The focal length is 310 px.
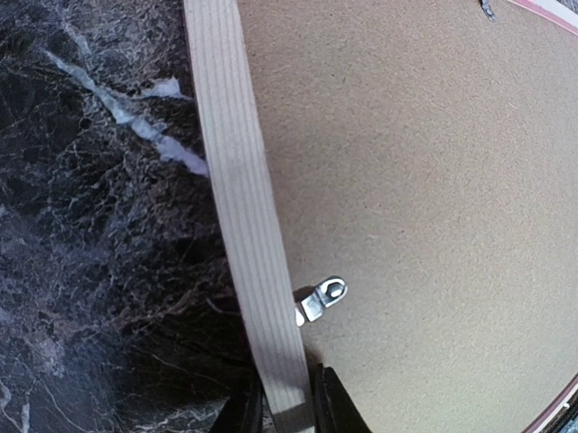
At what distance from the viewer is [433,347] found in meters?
0.117

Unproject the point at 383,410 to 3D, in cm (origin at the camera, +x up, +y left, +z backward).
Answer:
(-8.6, -4.5, -11.4)

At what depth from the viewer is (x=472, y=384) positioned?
128mm

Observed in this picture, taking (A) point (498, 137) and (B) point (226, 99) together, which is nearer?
(B) point (226, 99)

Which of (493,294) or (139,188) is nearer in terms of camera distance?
(139,188)

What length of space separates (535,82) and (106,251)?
0.703 ft

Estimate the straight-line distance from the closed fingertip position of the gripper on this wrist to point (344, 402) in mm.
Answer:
28

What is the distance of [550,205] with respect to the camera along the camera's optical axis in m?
0.128

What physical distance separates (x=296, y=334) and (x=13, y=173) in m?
0.106

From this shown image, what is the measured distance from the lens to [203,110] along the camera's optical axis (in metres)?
0.082

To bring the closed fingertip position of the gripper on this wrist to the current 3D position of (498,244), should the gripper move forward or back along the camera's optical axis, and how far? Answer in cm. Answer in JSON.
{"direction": "forward", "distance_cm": 2.7}

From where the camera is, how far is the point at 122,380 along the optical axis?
0.291 ft

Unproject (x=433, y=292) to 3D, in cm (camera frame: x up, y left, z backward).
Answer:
(-3.0, -6.2, -11.3)

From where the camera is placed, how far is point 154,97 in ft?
0.272

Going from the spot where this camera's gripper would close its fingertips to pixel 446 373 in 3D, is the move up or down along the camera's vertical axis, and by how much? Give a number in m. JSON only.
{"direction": "down", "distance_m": 0.021}

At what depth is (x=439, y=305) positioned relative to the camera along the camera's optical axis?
0.375 ft

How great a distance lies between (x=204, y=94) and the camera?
0.082 m

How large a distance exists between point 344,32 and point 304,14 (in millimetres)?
15

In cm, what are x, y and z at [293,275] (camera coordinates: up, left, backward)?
(-1.9, -0.4, -9.9)

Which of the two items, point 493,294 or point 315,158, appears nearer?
point 315,158

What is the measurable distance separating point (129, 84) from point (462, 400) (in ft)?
0.679

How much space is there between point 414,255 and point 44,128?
0.135m

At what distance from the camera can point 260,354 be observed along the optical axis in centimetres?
9.0

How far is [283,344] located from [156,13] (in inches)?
4.47

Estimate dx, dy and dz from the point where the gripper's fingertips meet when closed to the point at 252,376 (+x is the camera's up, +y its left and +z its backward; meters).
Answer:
(0.006, 0.011, 0.007)
